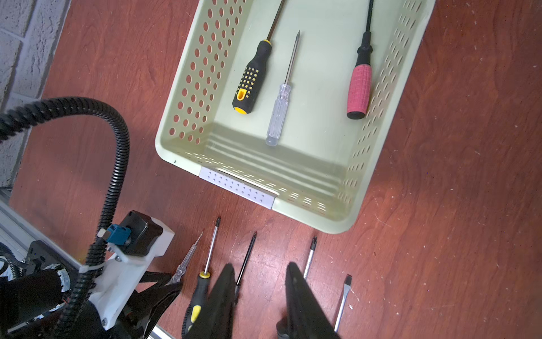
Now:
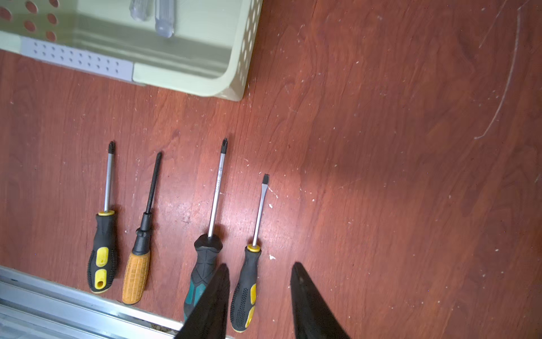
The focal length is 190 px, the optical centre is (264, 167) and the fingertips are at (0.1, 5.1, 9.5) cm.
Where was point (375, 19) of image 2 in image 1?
[473, 154]
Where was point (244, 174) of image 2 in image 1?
[328, 270]
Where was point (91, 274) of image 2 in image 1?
[185, 328]
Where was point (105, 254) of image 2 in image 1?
[198, 312]
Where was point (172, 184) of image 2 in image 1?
[260, 262]
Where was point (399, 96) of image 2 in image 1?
[502, 229]
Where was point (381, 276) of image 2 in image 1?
out of view
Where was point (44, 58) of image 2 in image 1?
[213, 181]
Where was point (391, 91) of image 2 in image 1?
[492, 222]
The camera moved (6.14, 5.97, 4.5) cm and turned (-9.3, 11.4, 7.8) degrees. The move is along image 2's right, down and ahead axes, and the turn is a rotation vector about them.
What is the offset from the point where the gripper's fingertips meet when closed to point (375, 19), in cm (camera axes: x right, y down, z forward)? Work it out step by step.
In image 1: (473, 154)
Lens distortion: small, but non-square pixels can throw off triangulation
Estimated depth ≈ 18.6 cm
Right of the camera ≈ 10.9 cm
Down from the camera ≈ -13.5 cm
From the fingertips = (right, down, depth) - fingertips = (10.9, -13.5, 18.6) - (0.1, 5.1, 9.5) = (10.8, -18.6, 9.1) cm
Would the fingertips close on that exact spot? no
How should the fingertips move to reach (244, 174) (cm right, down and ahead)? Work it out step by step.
In image 1: (328, 270)
Lens distortion: small
Corrected for the turn = (328, 270) rotated by (9.3, -11.4, -7.8) degrees = (295, 223)
Parallax in x = 295 - 244 = 51 px
Pixels from centre = 295 - 264 = 31 px
Depth = (focal length * move right - pixels from centre * move ahead) / parallax = (190 * 6.14 - 31 * 4.5) / 51 = (1166.6 - 139.5) / 51 = 1027.1 / 51 = 20.1 cm
Right of the camera = (x - centre x) * depth / focal length = (244 - 264) * 20.1 / 190 = -2.1 cm
Down from the camera = (y - centre y) * depth / focal length = (174 - 167) * 20.1 / 190 = 0.7 cm
From the fingertips = (right, down, depth) - fingertips = (-2.1, 0.7, 20.1) - (0.1, 5.1, 9.5) = (-2.2, -4.4, 10.6) cm
Would the fingertips close on that exact spot? no
